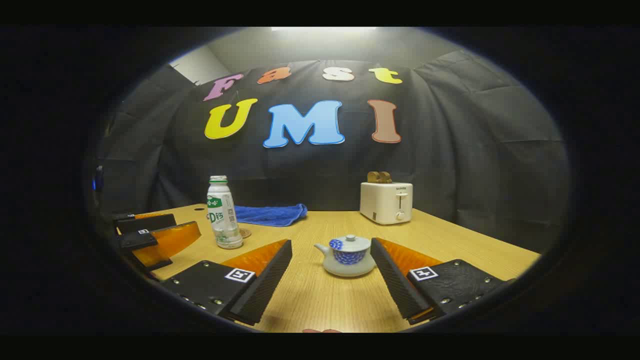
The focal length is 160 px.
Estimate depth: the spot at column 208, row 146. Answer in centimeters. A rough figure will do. ~78 cm
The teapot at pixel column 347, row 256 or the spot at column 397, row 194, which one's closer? The teapot at pixel column 347, row 256
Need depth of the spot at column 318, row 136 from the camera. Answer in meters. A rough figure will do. ~0.72 m
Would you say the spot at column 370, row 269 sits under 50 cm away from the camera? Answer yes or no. Yes
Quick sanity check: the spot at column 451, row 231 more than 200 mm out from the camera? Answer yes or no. Yes
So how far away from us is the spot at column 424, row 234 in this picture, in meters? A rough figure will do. ~0.35 m
